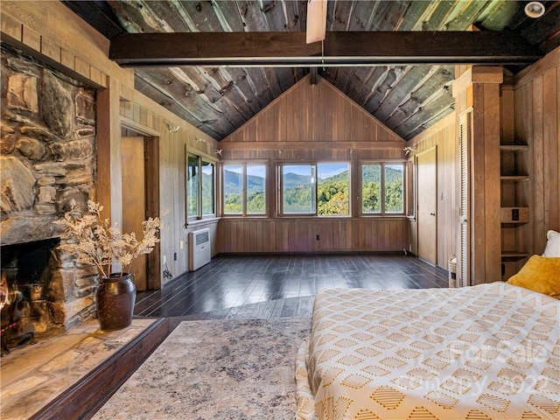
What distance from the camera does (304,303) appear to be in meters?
3.19

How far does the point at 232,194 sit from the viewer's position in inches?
250

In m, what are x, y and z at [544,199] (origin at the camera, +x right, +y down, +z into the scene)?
(2.50, -0.10, 2.64)

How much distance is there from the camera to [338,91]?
6.05 meters

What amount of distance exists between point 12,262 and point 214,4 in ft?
9.93

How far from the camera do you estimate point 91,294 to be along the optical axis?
7.95ft

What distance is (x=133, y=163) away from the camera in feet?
12.2

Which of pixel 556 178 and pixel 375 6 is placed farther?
pixel 375 6

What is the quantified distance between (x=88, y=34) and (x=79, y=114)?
668mm

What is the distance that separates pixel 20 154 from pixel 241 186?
4588mm

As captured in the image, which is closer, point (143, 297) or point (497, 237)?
point (497, 237)

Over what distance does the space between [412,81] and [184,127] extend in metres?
3.61

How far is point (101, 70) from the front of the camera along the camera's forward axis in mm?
2471

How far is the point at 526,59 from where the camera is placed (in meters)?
2.65

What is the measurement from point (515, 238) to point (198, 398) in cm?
341

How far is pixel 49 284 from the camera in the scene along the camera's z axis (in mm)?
2146

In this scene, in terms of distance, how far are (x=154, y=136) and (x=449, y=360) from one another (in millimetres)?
3849

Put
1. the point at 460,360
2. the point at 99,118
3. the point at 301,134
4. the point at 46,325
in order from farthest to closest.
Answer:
the point at 301,134
the point at 99,118
the point at 46,325
the point at 460,360

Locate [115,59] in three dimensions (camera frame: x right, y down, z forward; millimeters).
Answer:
(-1518, -1396, 2590)

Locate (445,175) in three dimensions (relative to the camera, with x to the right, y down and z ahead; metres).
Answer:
(2.72, -0.57, 4.59)

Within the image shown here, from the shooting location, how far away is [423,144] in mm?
5379

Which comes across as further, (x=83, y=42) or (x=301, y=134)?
(x=301, y=134)

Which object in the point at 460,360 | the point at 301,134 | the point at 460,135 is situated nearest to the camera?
the point at 460,360
